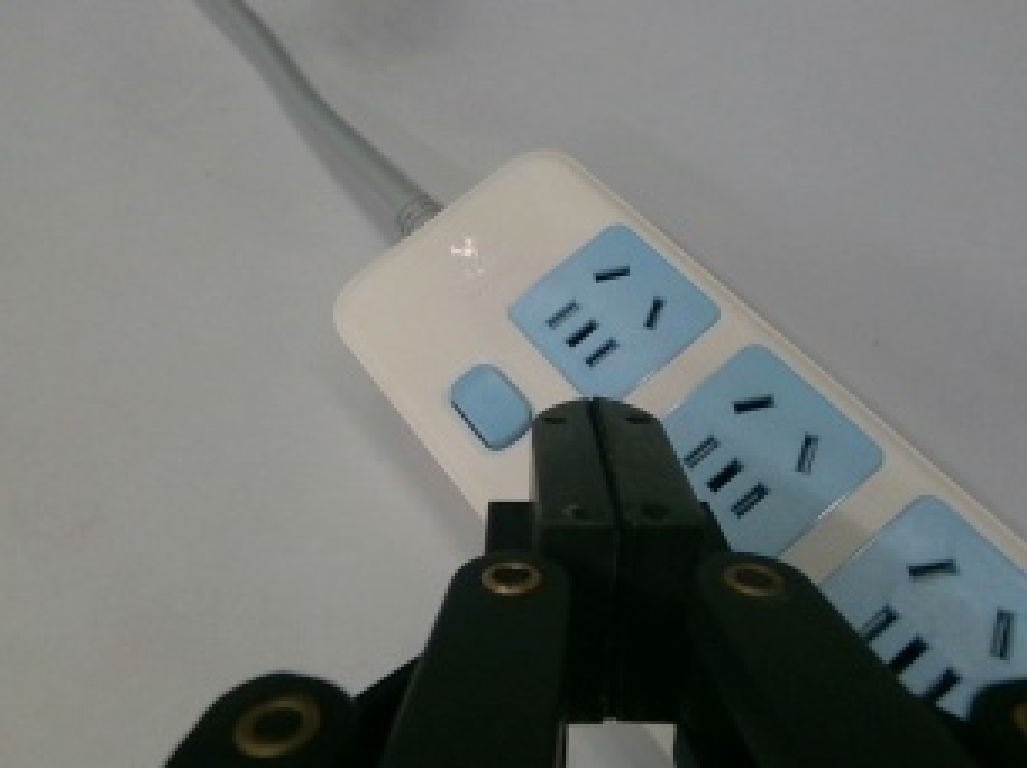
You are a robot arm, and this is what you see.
Question: teleop here, will the blue switch button fit between the pads at 3 centimeters open? Return a boolean.
Answer: true

Question: camera to the blue switch button distance pls
I need it in cm.
Answer: 15.3 centimeters

Question: What's the camera's distance to the power strip in cm?
Answer: 16.0 centimeters

Question: Can you measure the power strip near x=537, y=308 to the blue switch button near x=486, y=399 in cm?
Answer: 2.4 centimeters

